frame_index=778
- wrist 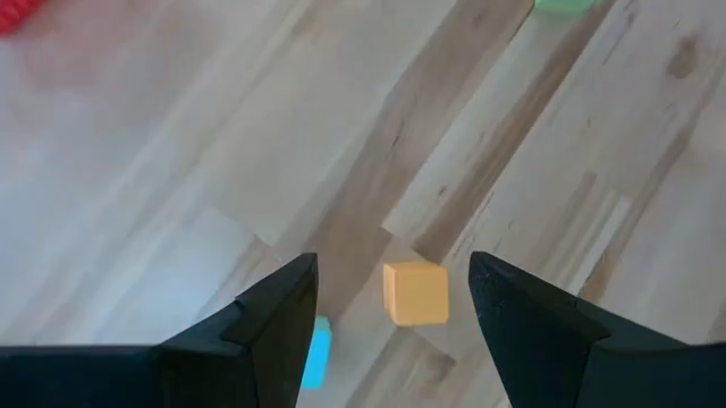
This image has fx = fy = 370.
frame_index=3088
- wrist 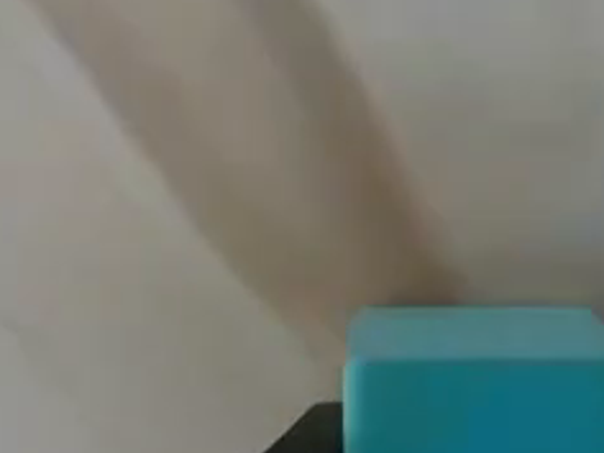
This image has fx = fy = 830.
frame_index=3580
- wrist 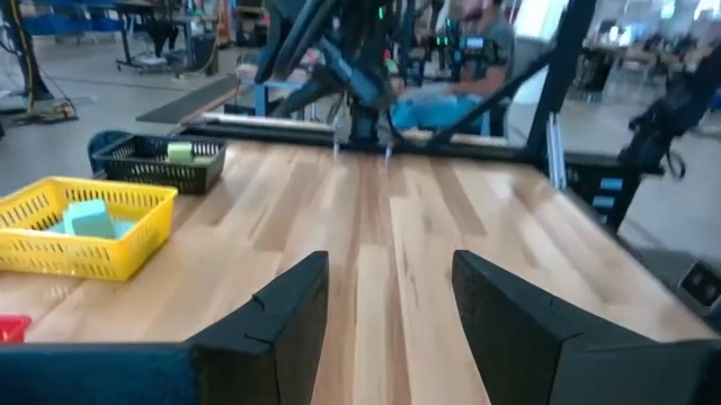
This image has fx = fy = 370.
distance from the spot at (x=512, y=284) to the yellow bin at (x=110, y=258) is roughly 37 centimetres
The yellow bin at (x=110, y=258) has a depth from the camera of 33 centimetres.
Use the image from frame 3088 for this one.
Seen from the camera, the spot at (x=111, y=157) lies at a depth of 11 centimetres.
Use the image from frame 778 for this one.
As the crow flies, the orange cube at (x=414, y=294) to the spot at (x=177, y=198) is 14 centimetres.
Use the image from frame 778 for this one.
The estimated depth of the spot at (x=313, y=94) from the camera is 22 centimetres.
